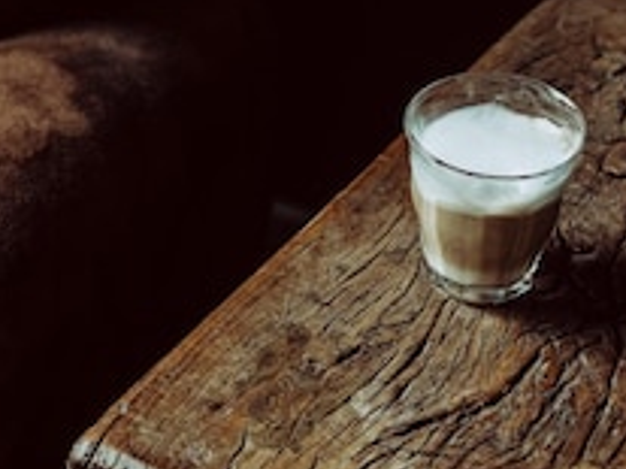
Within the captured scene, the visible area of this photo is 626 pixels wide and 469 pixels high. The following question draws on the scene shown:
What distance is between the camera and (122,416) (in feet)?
3.68

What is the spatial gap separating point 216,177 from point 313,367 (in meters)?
0.35

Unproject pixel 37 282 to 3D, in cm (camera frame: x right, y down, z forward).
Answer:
(-17, 3, 126)

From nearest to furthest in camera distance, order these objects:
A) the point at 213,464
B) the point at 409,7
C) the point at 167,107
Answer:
the point at 213,464 < the point at 167,107 < the point at 409,7

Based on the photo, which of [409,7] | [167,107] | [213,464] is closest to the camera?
[213,464]

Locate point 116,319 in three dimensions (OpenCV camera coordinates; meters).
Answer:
(-0.13, 0.06, 1.35)

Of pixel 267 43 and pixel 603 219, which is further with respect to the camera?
pixel 267 43

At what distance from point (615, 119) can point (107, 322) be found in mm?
371

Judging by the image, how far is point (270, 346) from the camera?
1.18 m

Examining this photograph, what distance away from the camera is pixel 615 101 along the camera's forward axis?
1.40 m

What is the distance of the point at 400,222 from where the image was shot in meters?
1.29

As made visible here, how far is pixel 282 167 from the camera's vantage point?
6.85 ft

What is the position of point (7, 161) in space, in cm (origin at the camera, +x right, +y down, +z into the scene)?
(-20, -5, 130)

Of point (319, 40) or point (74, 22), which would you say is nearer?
point (74, 22)

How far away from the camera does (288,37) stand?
2.01 m

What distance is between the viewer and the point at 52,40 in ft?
4.74

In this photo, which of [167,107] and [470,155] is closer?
[470,155]

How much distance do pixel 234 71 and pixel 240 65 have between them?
1 cm

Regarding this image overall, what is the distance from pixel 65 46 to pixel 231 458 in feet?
1.46

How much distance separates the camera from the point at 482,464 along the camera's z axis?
112cm

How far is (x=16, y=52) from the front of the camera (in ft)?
4.67

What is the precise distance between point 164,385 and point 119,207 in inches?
9.0

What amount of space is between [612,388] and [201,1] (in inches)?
20.7
